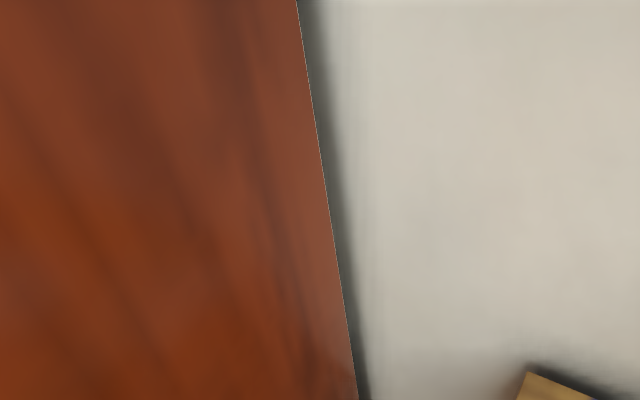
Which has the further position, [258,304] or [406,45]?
[258,304]

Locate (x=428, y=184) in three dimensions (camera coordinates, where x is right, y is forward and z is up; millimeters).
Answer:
(80, 413, 12)

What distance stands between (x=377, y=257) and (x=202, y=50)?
0.29 m

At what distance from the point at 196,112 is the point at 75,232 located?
8.2cm

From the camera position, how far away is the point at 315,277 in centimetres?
44.2

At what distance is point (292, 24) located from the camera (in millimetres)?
323

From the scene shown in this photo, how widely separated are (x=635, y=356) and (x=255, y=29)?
355mm

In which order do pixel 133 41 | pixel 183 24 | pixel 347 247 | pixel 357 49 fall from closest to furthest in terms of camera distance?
pixel 133 41 → pixel 183 24 → pixel 357 49 → pixel 347 247

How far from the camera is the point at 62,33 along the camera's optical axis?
20.5 centimetres

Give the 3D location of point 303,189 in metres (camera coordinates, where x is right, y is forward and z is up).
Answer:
(-0.011, 0.387, 0.007)

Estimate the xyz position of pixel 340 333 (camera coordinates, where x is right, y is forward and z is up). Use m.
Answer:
(0.019, 0.520, -0.124)

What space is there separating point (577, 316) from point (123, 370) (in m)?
0.32

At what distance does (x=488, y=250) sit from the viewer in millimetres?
423

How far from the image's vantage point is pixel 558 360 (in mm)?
460

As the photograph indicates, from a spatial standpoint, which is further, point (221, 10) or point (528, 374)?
point (528, 374)

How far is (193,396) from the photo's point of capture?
343 millimetres

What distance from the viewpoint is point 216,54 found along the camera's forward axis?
27.7 centimetres

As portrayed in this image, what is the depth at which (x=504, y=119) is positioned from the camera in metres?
0.34

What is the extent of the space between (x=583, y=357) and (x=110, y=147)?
389mm

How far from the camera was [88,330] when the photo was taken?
0.839 ft

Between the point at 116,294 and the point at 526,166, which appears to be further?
the point at 526,166

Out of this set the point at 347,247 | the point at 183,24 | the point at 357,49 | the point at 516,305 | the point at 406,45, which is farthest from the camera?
the point at 347,247

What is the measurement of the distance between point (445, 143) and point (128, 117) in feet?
0.72
